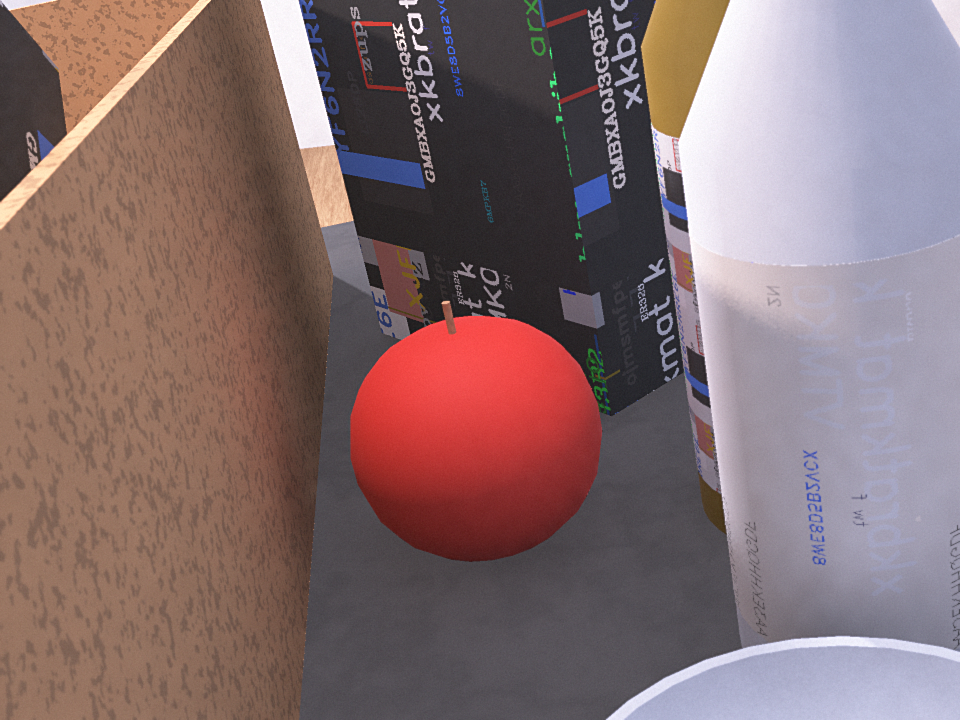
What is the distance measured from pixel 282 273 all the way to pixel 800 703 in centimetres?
27.9

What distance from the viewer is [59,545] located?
0.183 metres

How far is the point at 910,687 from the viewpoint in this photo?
254mm

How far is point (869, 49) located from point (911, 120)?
0.016 metres

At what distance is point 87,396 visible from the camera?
21.0cm

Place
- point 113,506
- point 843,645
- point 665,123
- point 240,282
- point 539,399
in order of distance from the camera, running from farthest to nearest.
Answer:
point 240,282 > point 539,399 > point 665,123 > point 843,645 > point 113,506

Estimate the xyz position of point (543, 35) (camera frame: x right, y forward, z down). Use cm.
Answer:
(2.1, 38.7, -10.7)

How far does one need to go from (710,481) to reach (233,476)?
145 mm

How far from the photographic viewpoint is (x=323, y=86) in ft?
1.669

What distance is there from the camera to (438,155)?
0.463 meters

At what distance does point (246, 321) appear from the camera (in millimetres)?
373

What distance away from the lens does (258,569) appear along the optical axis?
12.43 inches

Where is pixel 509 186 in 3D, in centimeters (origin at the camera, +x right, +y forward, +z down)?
(1.1, 43.5, -6.4)

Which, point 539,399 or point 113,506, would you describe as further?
point 539,399

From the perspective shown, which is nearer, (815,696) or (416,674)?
(815,696)

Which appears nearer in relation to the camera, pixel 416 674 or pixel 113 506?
pixel 113 506

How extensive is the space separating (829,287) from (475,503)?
135 mm

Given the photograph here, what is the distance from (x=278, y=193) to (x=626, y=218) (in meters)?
0.162

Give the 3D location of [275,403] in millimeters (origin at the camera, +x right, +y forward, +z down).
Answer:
(-68, 393, 15)

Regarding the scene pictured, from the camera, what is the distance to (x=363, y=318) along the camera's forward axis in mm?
584

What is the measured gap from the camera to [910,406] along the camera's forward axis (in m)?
0.250

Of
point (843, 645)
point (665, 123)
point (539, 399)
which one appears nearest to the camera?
point (843, 645)

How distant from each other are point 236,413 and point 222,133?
11.9 centimetres
